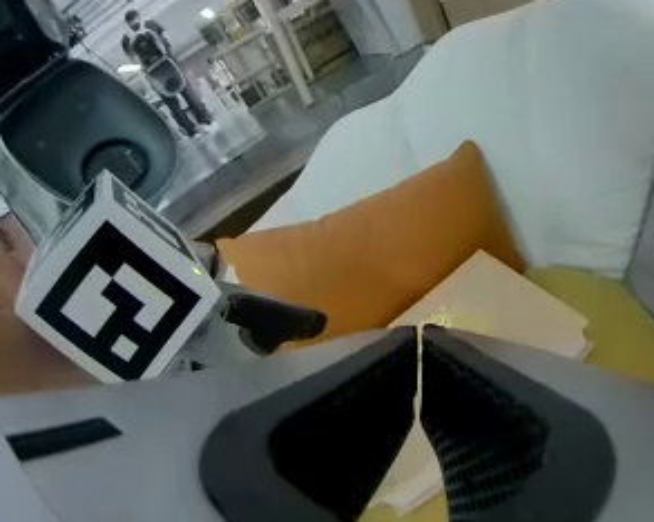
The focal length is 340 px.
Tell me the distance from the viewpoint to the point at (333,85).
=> 63.3in
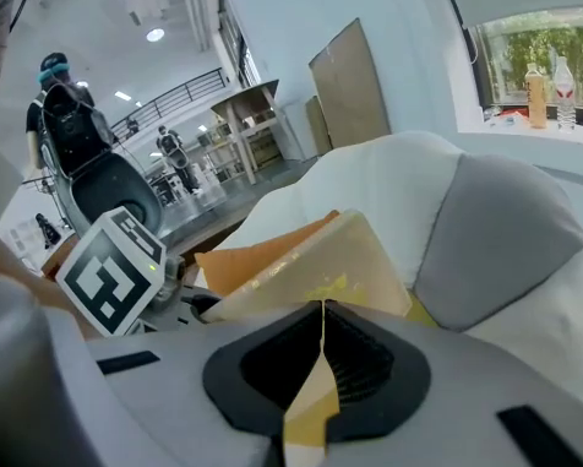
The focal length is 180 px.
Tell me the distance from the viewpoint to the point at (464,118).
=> 16.4in
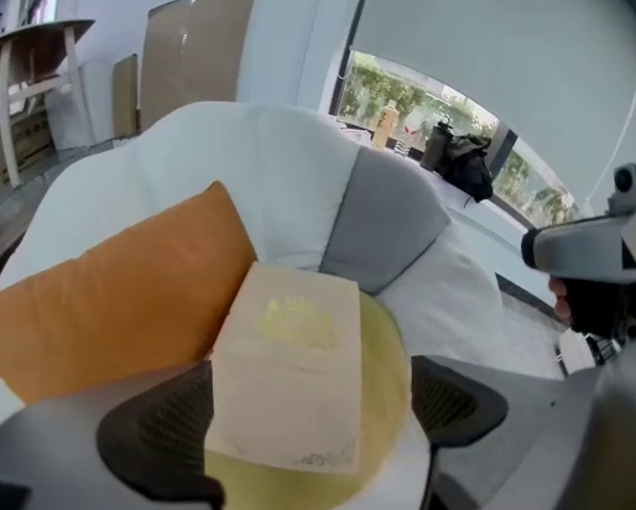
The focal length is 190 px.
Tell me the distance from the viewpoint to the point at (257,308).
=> 7.8in
